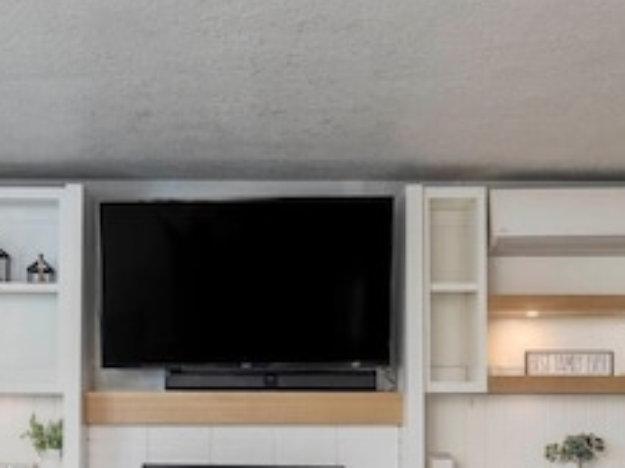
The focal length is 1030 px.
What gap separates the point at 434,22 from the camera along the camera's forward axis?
2.99 meters

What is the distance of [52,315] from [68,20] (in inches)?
93.7

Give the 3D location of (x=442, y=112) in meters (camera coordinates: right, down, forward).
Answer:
(0.48, -0.44, 3.92)

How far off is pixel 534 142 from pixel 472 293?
88 cm

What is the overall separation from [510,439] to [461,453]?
25cm

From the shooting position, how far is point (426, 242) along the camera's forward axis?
191 inches

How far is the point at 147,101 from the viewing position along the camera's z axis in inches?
148

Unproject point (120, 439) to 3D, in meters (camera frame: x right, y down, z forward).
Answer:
(-0.91, 0.97, 4.75)

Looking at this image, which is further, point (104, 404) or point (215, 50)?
point (104, 404)

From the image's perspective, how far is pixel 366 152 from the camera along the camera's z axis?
4553 millimetres

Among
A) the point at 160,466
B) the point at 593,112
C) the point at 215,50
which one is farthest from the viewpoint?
the point at 160,466

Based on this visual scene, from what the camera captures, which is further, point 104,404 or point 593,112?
point 104,404

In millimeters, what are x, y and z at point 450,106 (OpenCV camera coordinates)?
(495, -448, 3848)

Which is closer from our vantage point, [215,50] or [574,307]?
[215,50]

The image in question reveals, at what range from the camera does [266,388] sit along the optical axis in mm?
4788

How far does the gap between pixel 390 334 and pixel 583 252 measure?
107 centimetres

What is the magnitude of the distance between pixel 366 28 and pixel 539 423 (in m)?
2.73

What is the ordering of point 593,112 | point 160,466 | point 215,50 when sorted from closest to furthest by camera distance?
point 215,50
point 593,112
point 160,466

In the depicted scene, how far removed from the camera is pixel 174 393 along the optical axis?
473 cm

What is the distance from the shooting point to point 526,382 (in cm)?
484

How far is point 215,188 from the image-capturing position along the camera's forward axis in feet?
16.9

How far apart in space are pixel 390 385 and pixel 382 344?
37cm

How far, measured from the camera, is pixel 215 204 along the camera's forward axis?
4781mm
